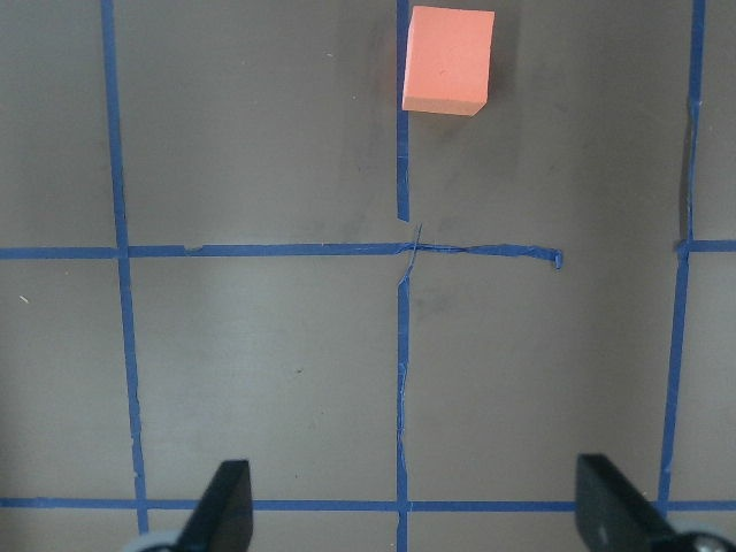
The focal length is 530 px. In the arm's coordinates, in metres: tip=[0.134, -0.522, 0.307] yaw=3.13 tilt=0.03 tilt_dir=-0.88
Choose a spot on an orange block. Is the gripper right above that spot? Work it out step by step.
Orange block: at (449, 48)
Spot straight below the gripper: (394, 316)
Gap right in the picture: about 0.042 m
Gap up in the picture: about 0.203 m
Picture right, in the arm's axes = (cos(yaw), sin(yaw)) = (cos(3.13), sin(3.13)) = (-1.000, 0.012)
Picture up, in the arm's axes = (-sin(yaw), cos(yaw)) = (-0.012, -1.000)
Move = gap right * picture right + gap up * picture up = 0.042 * (-1.000, 0.012) + 0.203 * (-0.012, -1.000) = (-0.044, -0.202) m
New position = tip + move = (0.134, -0.522) + (-0.044, -0.202) = (0.090, -0.724) m
Length of the move = sqrt((-0.044)^2 + (-0.202)^2) = 0.207 m
Lined up (within 0.02 m)? 0.207 >= 0.02, so no
